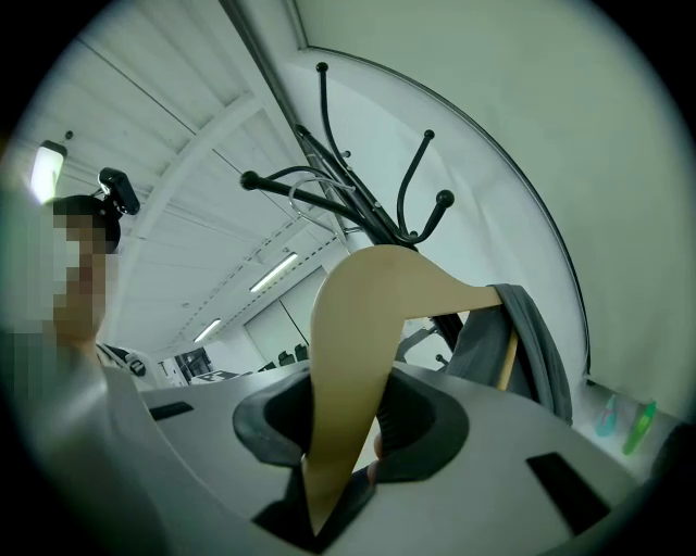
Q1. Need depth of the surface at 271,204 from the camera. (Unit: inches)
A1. 78.0

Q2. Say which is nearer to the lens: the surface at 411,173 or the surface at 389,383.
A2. surface at 389,383

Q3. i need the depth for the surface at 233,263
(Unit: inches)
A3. 99.7

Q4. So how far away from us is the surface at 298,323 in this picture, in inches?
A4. 186.6

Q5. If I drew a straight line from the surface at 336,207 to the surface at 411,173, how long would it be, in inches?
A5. 6.6

